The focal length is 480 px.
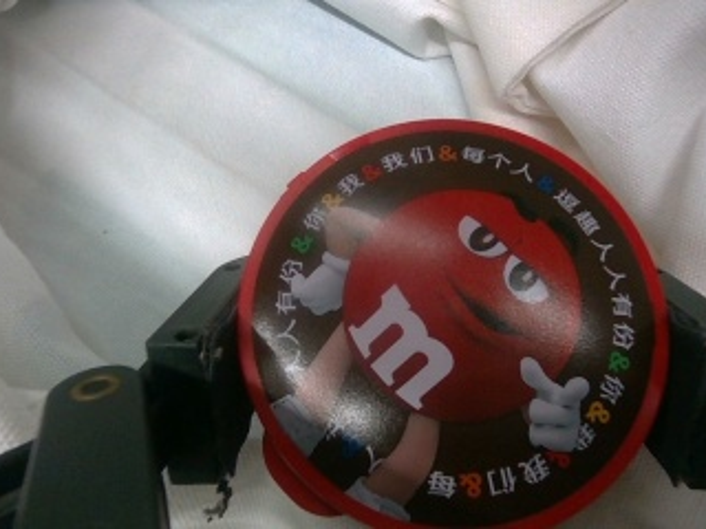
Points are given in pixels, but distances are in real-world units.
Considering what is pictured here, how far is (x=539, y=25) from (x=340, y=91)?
0.072 metres

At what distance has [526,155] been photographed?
6.5 cm

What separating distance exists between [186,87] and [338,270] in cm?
13.6

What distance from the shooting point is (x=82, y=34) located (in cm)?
17.7

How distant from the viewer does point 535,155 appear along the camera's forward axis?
65 mm

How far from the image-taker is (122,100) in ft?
0.558

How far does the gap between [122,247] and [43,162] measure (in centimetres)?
4.3

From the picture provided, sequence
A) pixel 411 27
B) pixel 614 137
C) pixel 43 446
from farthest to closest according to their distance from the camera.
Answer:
1. pixel 411 27
2. pixel 614 137
3. pixel 43 446

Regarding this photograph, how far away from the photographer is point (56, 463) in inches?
2.13

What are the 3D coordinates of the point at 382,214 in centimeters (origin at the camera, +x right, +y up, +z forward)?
(0.4, 0.7, 6.5)

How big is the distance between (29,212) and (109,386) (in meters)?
0.122

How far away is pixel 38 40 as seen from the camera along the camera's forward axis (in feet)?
0.580

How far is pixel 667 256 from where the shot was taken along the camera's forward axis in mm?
102

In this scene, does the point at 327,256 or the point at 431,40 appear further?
the point at 431,40

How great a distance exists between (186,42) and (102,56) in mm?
29

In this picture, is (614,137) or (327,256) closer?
(327,256)

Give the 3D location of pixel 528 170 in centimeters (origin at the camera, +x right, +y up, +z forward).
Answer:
(2.4, 1.3, 6.5)

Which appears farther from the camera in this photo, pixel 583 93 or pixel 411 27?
pixel 411 27

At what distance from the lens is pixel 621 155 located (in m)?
0.110

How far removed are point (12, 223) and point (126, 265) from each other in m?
0.041

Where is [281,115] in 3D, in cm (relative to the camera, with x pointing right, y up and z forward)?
(-2.4, 5.1, 16.6)

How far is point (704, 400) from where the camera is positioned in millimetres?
63

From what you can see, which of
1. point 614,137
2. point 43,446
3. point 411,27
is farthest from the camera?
point 411,27
